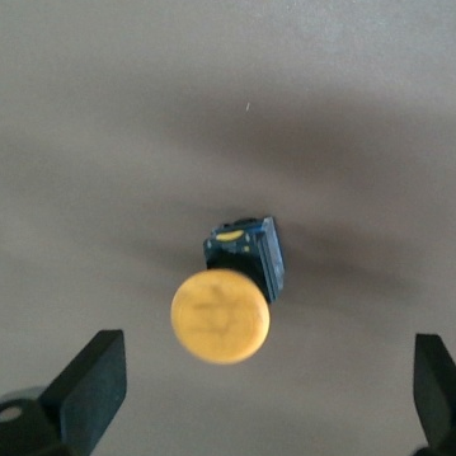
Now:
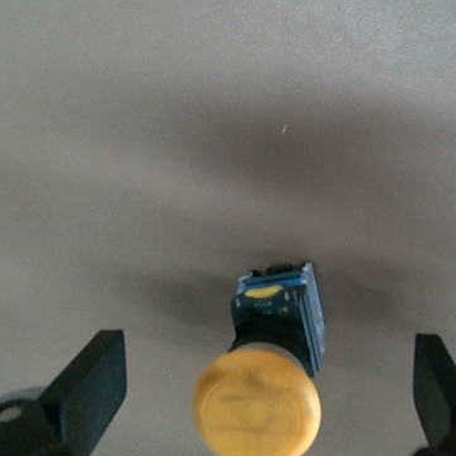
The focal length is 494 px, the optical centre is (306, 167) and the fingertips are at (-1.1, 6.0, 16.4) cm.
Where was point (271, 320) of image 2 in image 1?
[235, 257]
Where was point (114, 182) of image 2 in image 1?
[108, 152]
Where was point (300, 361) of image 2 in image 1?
[255, 283]
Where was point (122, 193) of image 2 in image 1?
[115, 162]
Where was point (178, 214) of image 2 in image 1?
[162, 179]
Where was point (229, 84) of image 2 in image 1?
[202, 70]
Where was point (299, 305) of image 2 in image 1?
[257, 245]
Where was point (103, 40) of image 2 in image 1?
[97, 34]
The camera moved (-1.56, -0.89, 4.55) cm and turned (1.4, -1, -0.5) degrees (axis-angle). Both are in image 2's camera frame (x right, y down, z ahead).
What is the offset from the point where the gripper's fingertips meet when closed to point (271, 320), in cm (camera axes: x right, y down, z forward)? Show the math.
Same point in image 1: (235, 257)
Lens distortion: small
With the camera's turn undone = (235, 257) rotated by (-1.4, 1, 0.5) degrees = (243, 269)
Shift in y = 269 - 320 = -51 px
Pixels from centre = 269 - 167 = 102 px
Depth = (focal length * move down - pixels from centre * move ahead) / shift = (494 * (-0.89) - 102 * 4.55) / (-51) = (-439.66 - 464.1) / (-51) = -903.76 / (-51) = 17.7 cm
Right of the camera = (x - centre x) * depth / focal length = (271 - 306) * 17.7 / 494 = -1.3 cm
Down from the camera = (y - centre y) * depth / focal length = (320 - 167) * 17.7 / 494 = 5.5 cm
Offset = (right, down, depth) - fingertips = (-1.3, 5.5, 17.7) - (-1.1, 6.0, 16.4) = (-0.2, -0.5, 1.3) cm
Between the fingers? maybe
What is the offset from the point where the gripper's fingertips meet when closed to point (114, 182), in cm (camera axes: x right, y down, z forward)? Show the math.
Same point in image 1: (108, 152)
Lens distortion: small
With the camera's turn undone = (108, 152) rotated by (-1.4, 1, 0.5) degrees = (118, 162)
Shift in y = 162 - 182 = -20 px
Pixels from centre = 162 - 167 = -5 px
Depth = (focal length * move down - pixels from centre * move ahead) / shift = (494 * (-0.89) - (-5) * 4.55) / (-20) = (-439.66 - (-22.75)) / (-20) = -416.91 / (-20) = 20.8 cm
Right of the camera = (x - centre x) * depth / focal length = (114 - 306) * 20.8 / 494 = -8.1 cm
Down from the camera = (y - centre y) * depth / focal length = (182 - 167) * 20.8 / 494 = 0.6 cm
Offset = (right, down, depth) - fingertips = (-8.1, 0.6, 20.8) - (-1.1, 6.0, 16.4) = (-7.0, -5.4, 4.4) cm
Between the fingers? no
